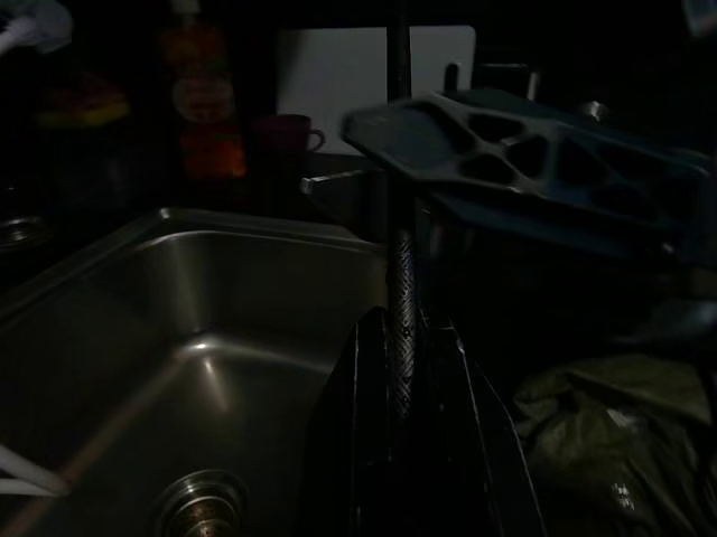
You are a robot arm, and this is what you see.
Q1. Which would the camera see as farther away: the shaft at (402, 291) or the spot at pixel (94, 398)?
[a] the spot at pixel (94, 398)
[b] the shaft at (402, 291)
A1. a

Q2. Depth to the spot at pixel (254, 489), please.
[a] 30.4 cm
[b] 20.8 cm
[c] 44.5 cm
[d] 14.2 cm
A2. c

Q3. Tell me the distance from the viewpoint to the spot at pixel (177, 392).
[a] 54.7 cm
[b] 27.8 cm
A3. a

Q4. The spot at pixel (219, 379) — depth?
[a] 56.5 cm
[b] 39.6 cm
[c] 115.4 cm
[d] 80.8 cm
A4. a

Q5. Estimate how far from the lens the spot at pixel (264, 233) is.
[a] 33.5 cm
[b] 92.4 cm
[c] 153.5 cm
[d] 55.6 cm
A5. d

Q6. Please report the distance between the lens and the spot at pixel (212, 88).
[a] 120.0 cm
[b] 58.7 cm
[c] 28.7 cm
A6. b

